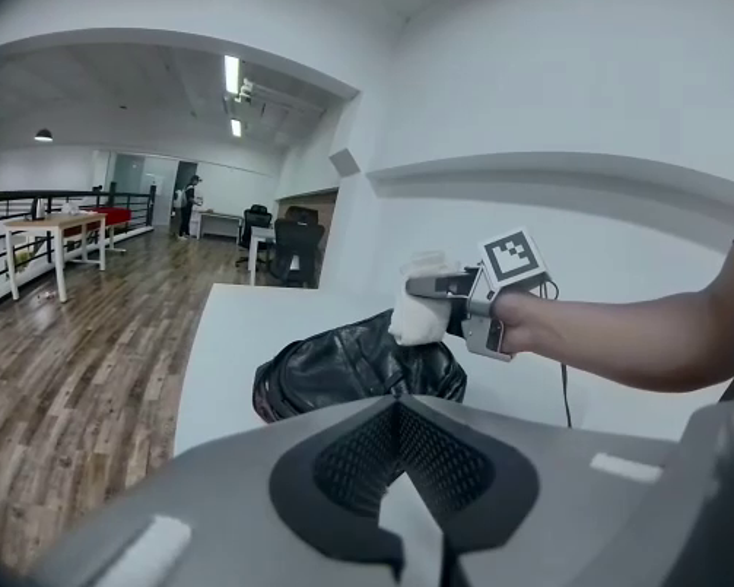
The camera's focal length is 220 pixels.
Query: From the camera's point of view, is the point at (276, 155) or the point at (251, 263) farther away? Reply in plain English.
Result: That would be the point at (276, 155).
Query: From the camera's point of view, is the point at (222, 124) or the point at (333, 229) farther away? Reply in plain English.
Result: That would be the point at (222, 124).
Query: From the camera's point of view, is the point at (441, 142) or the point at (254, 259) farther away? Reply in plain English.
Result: That would be the point at (254, 259).
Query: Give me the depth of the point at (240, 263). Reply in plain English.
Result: I'd estimate 3.77 m.
